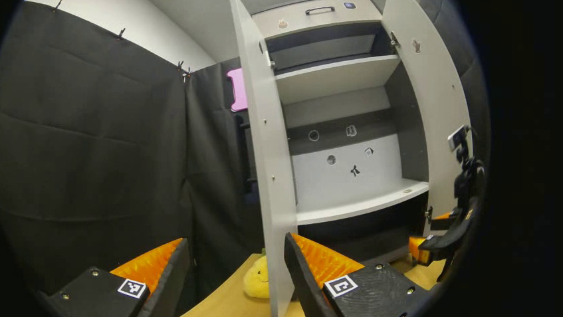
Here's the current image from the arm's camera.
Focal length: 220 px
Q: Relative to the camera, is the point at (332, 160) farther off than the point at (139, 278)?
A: yes
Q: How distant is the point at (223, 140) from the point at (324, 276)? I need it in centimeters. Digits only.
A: 99.1
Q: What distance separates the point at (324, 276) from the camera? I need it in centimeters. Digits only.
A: 10.0
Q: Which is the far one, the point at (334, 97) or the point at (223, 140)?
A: point at (223, 140)
